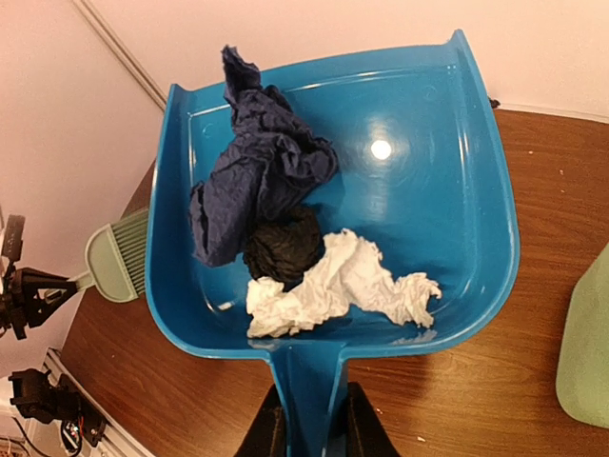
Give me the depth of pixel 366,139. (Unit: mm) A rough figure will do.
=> 112 mm.
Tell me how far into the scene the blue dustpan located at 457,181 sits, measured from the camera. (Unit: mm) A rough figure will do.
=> 99 mm.
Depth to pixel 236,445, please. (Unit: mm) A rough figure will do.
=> 352 mm.
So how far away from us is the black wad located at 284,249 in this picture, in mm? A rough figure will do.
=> 101 mm.
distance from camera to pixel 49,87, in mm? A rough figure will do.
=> 516 mm.
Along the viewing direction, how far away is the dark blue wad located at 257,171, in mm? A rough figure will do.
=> 99 mm.
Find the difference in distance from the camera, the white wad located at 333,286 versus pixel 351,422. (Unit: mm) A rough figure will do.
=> 33 mm.
